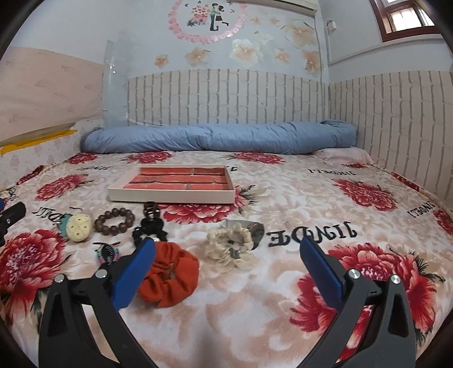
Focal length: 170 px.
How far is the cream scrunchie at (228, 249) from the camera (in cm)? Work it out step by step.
Real size ≈ 7.3 cm
Edge pixels: (206, 255), (253, 244)
Apparent size = √((253 - 206)² + (255 - 244)²) = 48 px
Distance = focal length · real size / apparent size = 170 · 7.3 / 48 = 25.9 cm
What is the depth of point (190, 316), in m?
0.14
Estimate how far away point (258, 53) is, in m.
1.15
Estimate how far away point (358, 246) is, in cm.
24.7
